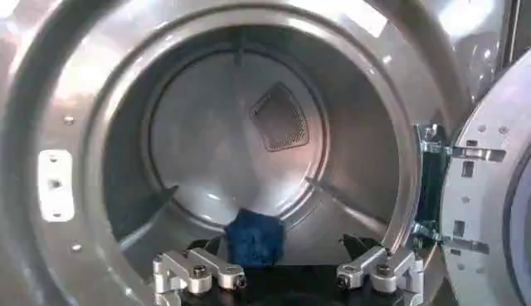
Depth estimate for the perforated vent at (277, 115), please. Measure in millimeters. 137
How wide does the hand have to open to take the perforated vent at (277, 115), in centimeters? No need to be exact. 2
